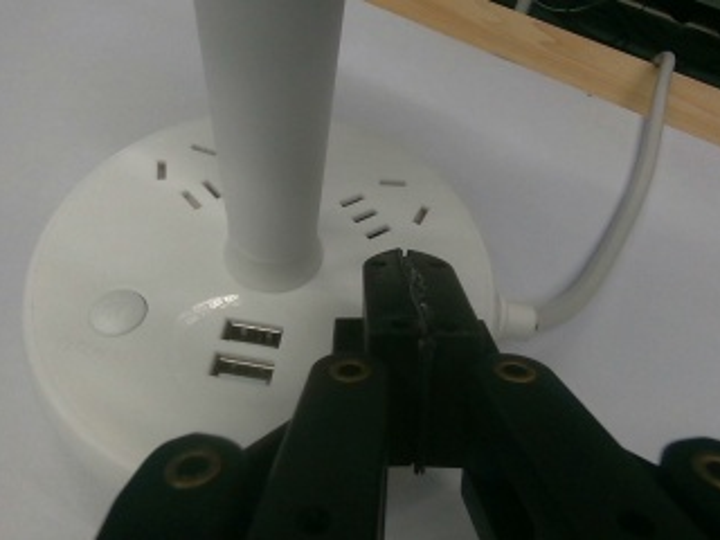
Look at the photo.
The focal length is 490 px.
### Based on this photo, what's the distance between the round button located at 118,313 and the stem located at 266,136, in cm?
5.6

